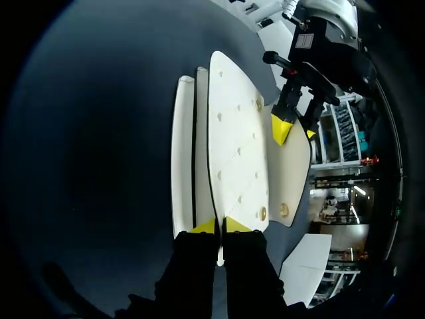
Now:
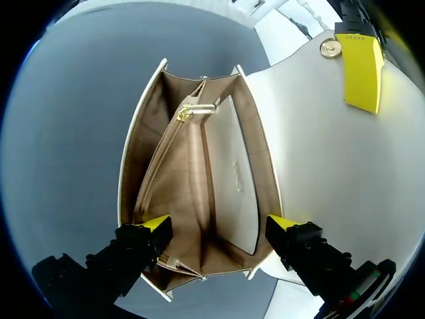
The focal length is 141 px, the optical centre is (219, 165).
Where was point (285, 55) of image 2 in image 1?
hidden
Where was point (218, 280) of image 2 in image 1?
hidden
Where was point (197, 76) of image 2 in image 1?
hidden
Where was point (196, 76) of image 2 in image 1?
hidden
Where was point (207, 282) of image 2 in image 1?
hidden
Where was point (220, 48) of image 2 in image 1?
[240, 47]
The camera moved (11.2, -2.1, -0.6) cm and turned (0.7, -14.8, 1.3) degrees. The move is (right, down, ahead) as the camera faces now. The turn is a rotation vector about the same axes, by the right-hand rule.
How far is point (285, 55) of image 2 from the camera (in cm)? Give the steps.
In image 1: hidden, so can't triangulate
Depth by eye ~ 28.5 cm
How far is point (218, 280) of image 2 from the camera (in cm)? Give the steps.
In image 1: hidden, so can't triangulate
Depth by eye ~ 19.5 cm
